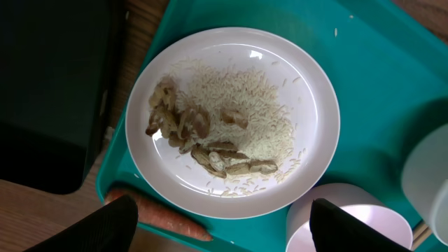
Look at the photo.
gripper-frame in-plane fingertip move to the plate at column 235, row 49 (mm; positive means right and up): 9, 48
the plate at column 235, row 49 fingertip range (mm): 130
